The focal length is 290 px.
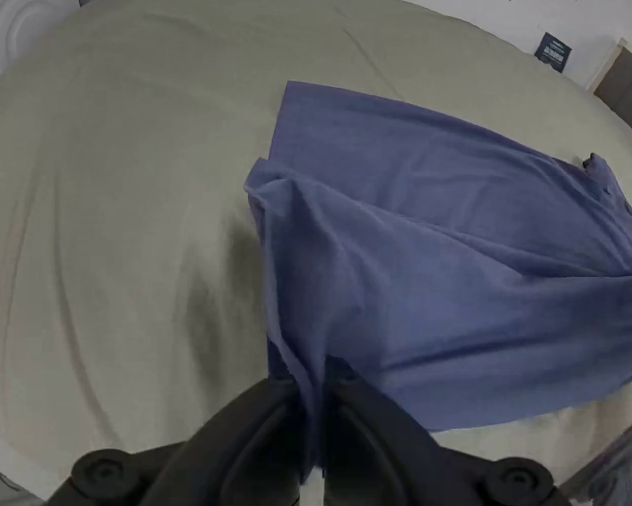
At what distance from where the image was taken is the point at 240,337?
6.25 inches

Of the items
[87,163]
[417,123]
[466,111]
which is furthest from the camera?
[466,111]

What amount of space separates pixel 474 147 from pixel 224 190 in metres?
0.244

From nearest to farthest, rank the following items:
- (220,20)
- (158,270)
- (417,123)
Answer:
(158,270), (417,123), (220,20)

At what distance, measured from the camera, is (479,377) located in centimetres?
16.2

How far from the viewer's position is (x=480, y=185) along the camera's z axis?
231 millimetres

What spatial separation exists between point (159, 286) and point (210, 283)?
34 mm

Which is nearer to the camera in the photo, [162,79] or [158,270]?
[158,270]

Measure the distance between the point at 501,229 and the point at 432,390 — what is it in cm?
14.7

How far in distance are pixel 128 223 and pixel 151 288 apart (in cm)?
5.7

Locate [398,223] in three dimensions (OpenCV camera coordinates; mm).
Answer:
(54, -19, 183)

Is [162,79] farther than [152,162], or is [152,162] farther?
[162,79]

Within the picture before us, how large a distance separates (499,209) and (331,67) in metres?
0.253

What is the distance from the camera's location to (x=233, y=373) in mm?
149

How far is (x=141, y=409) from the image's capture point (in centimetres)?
13.0

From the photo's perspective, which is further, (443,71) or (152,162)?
(443,71)

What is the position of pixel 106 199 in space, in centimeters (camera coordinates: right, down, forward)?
(-16.7, -4.1, 18.6)

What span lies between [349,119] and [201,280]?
189 millimetres

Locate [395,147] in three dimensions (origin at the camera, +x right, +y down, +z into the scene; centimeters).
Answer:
(7.0, -9.2, 23.5)

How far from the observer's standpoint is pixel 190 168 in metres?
0.207

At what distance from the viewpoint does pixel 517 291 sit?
7.09 inches

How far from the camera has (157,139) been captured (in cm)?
21.7

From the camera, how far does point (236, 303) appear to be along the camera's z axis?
167mm
